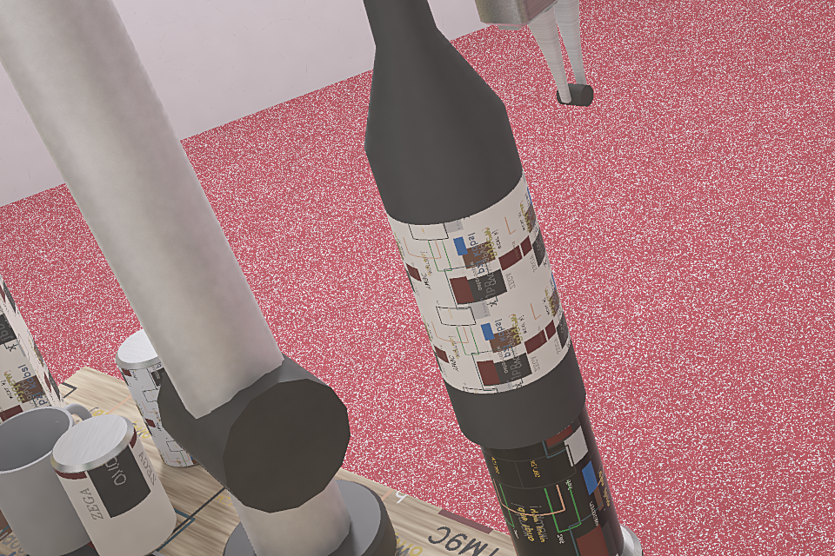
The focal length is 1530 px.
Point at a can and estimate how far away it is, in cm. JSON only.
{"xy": [557, 495], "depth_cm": 87.7}
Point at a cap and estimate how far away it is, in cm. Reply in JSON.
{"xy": [578, 95], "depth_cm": 121.9}
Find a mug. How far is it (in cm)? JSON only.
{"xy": [38, 482], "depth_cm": 130.2}
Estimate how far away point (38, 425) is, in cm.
137.6
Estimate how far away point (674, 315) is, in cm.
282.2
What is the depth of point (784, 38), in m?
3.65
